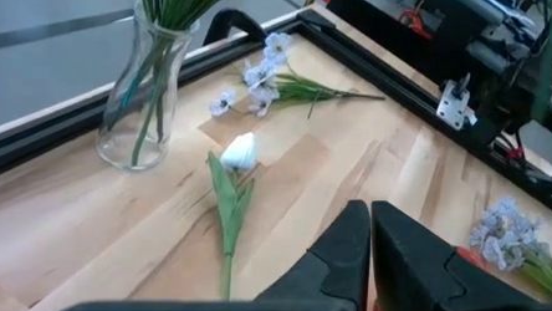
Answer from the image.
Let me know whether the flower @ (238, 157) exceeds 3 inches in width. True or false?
False.
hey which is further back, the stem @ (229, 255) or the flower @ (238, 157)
flower
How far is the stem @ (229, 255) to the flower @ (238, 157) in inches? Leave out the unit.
3.9
